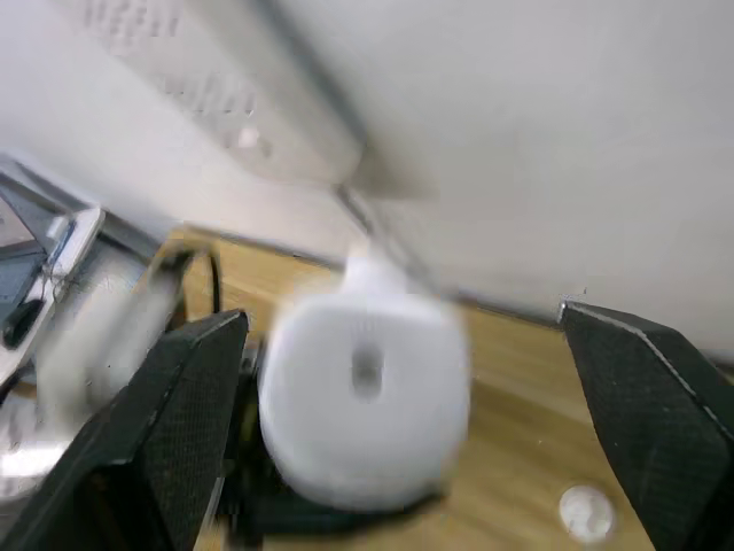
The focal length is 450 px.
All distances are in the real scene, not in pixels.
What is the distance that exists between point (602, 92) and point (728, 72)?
0.033 metres

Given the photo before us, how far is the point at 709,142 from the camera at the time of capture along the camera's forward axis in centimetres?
14.6

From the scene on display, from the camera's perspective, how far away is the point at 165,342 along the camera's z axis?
3.06 inches

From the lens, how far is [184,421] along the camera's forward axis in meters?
0.068

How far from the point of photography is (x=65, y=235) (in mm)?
955

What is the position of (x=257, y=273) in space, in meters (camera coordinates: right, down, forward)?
(-0.122, 0.001, 0.493)

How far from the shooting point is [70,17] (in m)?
0.186

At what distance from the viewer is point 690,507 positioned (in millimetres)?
63

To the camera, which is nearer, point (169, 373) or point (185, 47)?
point (169, 373)

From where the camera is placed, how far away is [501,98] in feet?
0.548

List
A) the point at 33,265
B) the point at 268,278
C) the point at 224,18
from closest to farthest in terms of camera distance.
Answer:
the point at 224,18, the point at 268,278, the point at 33,265

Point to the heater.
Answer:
[361,396]

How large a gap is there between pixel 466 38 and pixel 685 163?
90 millimetres

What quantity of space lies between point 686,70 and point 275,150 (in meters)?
0.167

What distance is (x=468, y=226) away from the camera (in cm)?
26.7

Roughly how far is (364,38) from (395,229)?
156 millimetres

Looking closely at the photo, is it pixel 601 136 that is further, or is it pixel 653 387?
pixel 601 136

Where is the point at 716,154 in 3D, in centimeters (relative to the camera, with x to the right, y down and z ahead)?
(11.7, -4.0, 14.8)
